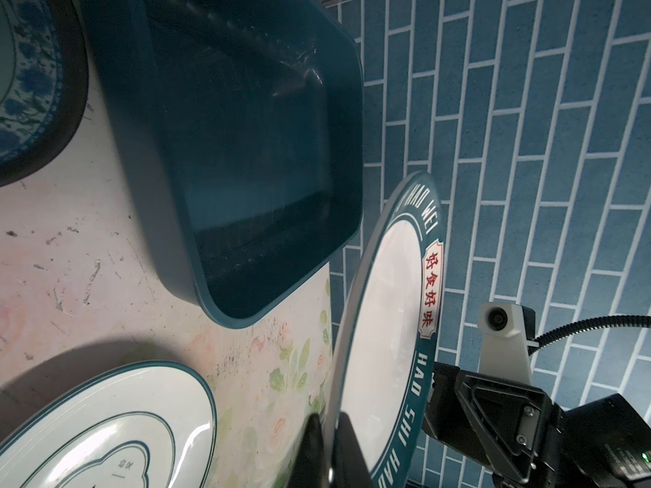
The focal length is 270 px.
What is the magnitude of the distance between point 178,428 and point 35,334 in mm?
147

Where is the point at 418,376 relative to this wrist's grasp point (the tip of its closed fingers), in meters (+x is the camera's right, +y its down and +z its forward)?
(0.069, 0.034, 0.105)

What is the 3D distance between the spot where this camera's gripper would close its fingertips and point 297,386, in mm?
403

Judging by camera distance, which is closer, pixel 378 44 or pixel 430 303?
pixel 430 303

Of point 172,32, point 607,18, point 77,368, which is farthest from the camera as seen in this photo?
point 607,18

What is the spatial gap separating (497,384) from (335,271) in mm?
424

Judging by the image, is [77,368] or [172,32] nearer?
[77,368]

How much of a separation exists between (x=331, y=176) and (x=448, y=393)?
0.331 metres

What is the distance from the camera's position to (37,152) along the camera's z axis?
0.481 feet

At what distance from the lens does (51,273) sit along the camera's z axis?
16.3cm

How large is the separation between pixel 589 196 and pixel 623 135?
7.8cm

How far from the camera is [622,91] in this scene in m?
0.370

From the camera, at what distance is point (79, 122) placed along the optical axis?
0.525 feet

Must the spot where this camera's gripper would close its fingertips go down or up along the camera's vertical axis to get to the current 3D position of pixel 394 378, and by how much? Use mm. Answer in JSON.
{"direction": "down", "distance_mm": 28}

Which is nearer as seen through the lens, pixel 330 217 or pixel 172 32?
pixel 172 32

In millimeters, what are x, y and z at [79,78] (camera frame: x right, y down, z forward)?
(-137, -86, 161)

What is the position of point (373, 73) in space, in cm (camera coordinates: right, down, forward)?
(8.2, -27.1, 49.2)

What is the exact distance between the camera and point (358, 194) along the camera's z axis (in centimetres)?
44.3

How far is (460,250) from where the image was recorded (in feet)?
1.622

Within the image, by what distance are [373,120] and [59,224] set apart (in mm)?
465

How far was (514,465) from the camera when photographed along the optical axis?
0.574 ft

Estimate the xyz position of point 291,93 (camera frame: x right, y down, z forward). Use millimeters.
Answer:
(-45, -182, 373)

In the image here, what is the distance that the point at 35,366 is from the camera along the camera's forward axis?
0.157 meters

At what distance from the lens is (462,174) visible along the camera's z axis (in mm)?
467

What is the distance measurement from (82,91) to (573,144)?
0.548 meters

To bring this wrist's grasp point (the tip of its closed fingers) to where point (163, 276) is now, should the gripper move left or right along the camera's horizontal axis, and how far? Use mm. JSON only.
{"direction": "left", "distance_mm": 125}

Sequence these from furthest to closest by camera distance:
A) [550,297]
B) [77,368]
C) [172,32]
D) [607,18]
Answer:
[550,297], [607,18], [172,32], [77,368]
